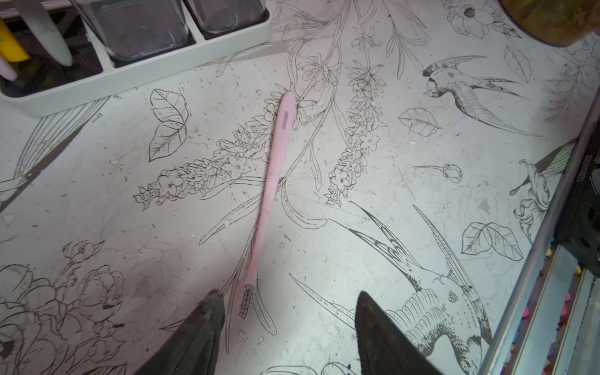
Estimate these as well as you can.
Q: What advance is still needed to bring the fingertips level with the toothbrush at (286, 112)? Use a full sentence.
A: Projected onto the approach axis, the distance from the fingertips to the toothbrush at (286, 112) comes to 14 centimeters.
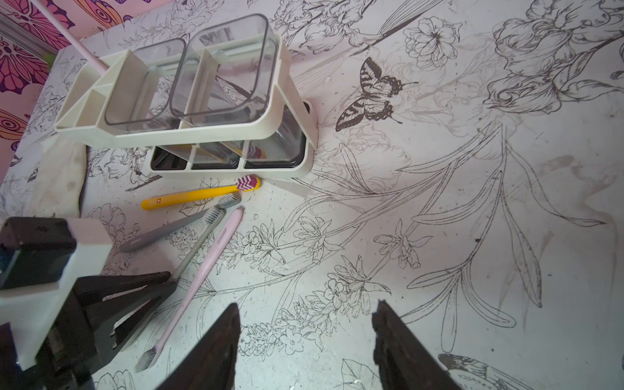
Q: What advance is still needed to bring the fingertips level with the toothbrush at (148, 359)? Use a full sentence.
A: Projected onto the approach axis, the distance from the fingertips to the toothbrush at (148, 359) comes to 7 centimeters.
